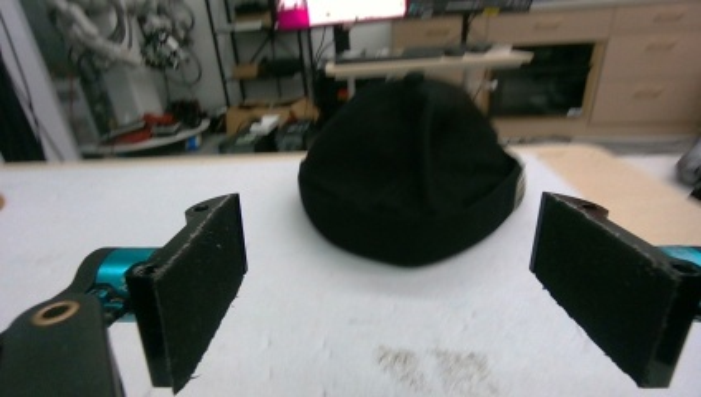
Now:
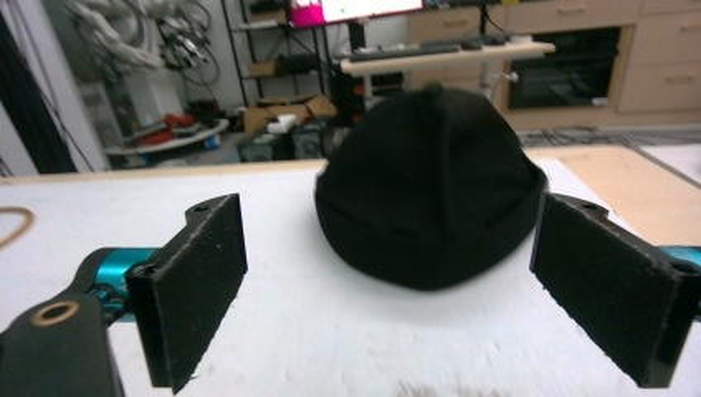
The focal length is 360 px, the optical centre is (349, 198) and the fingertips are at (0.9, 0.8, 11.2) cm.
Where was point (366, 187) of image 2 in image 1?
[349, 169]
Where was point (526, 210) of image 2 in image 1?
[502, 194]
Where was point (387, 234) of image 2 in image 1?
[370, 210]
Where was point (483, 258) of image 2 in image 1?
[462, 236]
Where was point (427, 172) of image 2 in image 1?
[409, 154]
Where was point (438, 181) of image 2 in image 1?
[420, 161]
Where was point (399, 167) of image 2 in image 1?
[381, 150]
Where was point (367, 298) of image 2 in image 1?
[350, 274]
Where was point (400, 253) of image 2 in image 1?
[382, 229]
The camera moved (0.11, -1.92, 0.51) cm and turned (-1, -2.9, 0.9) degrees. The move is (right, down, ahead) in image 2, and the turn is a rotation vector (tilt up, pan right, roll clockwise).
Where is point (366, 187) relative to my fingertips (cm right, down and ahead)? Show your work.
Same point in image 1: (349, 169)
Lens distortion: small
With the camera's turn undone = (349, 169) rotated by (1, 2.9, -0.9) degrees = (367, 162)
Shift in y = 162 - 187 = -25 px
Pixels from centre = 162 - 198 = -36 px
Depth = (focal length · move down - pixels from centre · move ahead) / shift = (360 · (-1.92) - (-36) · 0.51) / (-25) = (-691.2 - (-18.36)) / (-25) = -672.84 / (-25) = 26.9 cm
Right of the camera = (x - centre x) · depth / focal length = (366 - 349) · 26.9 / 360 = 1.3 cm
Down from the camera = (y - centre y) · depth / focal length = (187 - 198) · 26.9 / 360 = -0.8 cm
Offset = (right, down, depth) - fingertips = (1.3, -0.8, 26.9) - (0.9, 0.8, 11.2) = (0.4, -1.6, 15.7) cm
Is that point where the fingertips would close? no
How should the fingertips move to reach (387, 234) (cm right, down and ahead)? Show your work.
Same point in image 1: (370, 210)
Lens distortion: small
With the camera's turn undone = (370, 210) rotated by (1, 2.9, -0.9) degrees = (388, 203)
Shift in y = 203 - 234 = -31 px
Pixels from centre = 203 - 198 = 5 px
Depth = (focal length · move down - pixels from centre · move ahead) / shift = (360 · (-1.92) - 5 · 0.51) / (-31) = (-691.2 - 2.55) / (-31) = -693.75 / (-31) = 22.4 cm
Right of the camera = (x - centre x) · depth / focal length = (387 - 349) · 22.4 / 360 = 2.4 cm
Down from the camera = (y - centre y) · depth / focal length = (234 - 198) · 22.4 / 360 = 2.2 cm
Offset = (right, down, depth) - fingertips = (2.4, 2.2, 22.4) - (0.9, 0.8, 11.2) = (1.5, 1.4, 11.2) cm
Is that point where the fingertips would close? no
